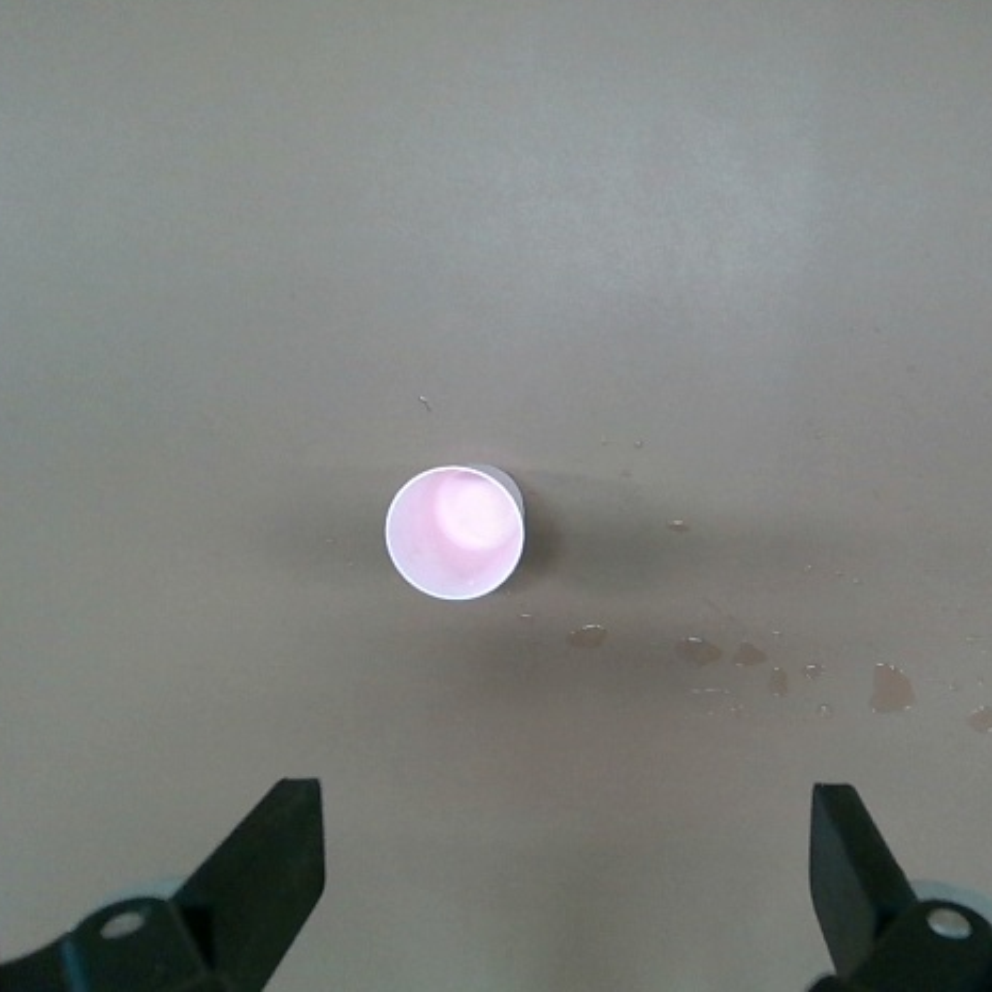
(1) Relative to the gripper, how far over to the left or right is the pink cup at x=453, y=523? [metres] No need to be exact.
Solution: Left: 0.10 m.
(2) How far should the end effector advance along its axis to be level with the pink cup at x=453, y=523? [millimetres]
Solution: Roughly 365 mm.
